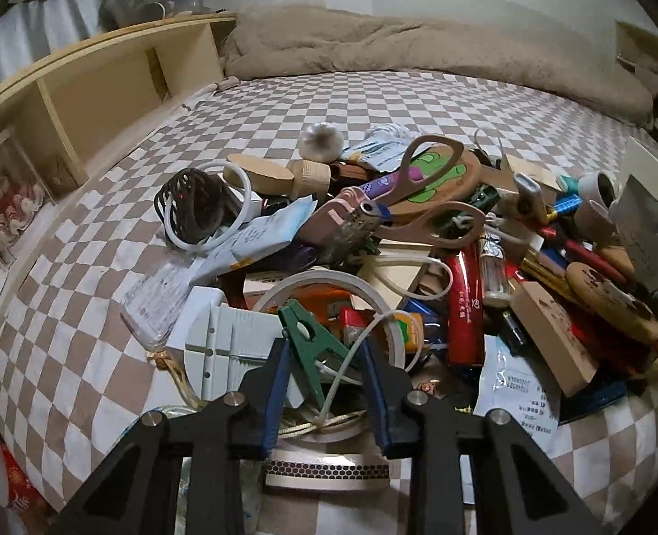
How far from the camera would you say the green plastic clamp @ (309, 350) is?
approx. 0.112 meters
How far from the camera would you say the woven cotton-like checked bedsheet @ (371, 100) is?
approx. 0.512 meters
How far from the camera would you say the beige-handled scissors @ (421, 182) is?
approx. 0.178 meters
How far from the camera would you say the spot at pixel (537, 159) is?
approx. 0.315 meters
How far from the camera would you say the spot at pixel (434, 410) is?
approx. 0.069 meters
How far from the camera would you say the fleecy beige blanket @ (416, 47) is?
approx. 0.680 meters
